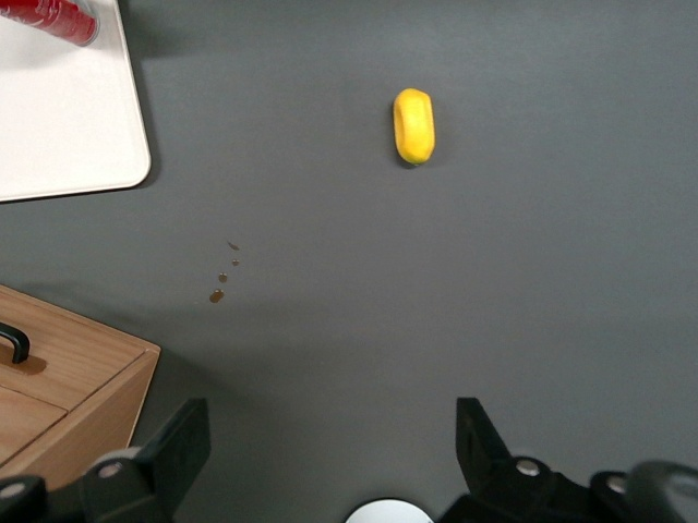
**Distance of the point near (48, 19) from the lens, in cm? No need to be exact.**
About 42 centimeters

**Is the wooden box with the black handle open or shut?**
Shut

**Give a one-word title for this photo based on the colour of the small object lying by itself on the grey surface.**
Yellow

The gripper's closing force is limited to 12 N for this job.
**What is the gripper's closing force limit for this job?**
The closing force is limited to 12 N.

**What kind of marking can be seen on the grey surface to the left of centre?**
Small brown spots

